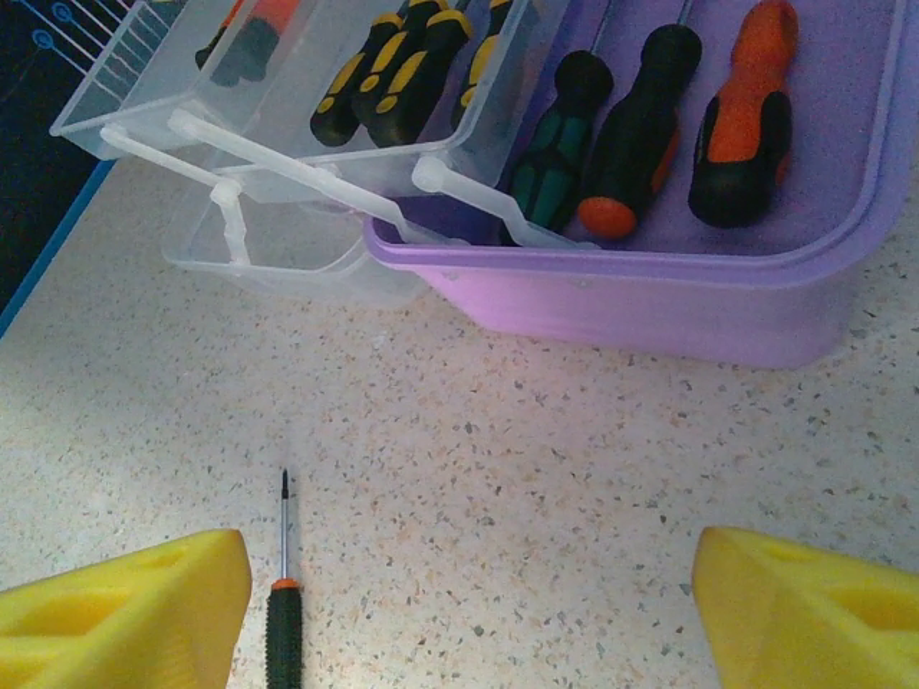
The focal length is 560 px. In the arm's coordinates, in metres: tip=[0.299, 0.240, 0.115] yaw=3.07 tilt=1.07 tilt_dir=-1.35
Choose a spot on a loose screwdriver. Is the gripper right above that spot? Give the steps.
Loose screwdriver: pixel (283, 625)
Spot straight below the gripper: (628, 615)
Offset right in the picture ≈ -0.133 m
Offset up in the picture ≈ 0.003 m
Picture right, in the arm's axes = (cos(yaw), sin(yaw)) = (cos(3.07), sin(3.07)) = (-0.997, 0.072)
Picture up, in the arm's axes = (-sin(yaw), cos(yaw)) = (-0.072, -0.997)
Move = offset right × picture right + offset up × picture up = -0.133 × (-0.997, 0.072) + 0.003 × (-0.072, -0.997) = (0.132, -0.013) m
New position = tip + move = (0.299, 0.240) + (0.132, -0.013) = (0.431, 0.227) m
Length of the move = √(0.132² + (-0.013)²) = 0.133 m
Lined up (within 0.02 m)? 0.133 ≥ 0.02, so no
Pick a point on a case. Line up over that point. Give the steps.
Case: pixel (674, 309)
Spot straight below the gripper: (628, 615)
Offset right in the picture ≈ 0.036 m
Offset up in the picture ≈ 0.071 m
Picture right, in the arm's axes = (cos(yaw), sin(yaw)) = (cos(3.07), sin(3.07)) = (-0.997, 0.072)
Picture up, in the arm's axes = (-sin(yaw), cos(yaw)) = (-0.072, -0.997)
Move = offset right × picture right + offset up × picture up = 0.036 × (-0.997, 0.072) + 0.071 × (-0.072, -0.997) = (-0.041, -0.068) m
New position = tip + move = (0.299, 0.240) + (-0.041, -0.068) = (0.258, 0.172) m
Length of the move = √((-0.041)² + (-0.068)²) = 0.079 m
Already lined up (within 0.02 m)? 0.079 ≥ 0.02, so no
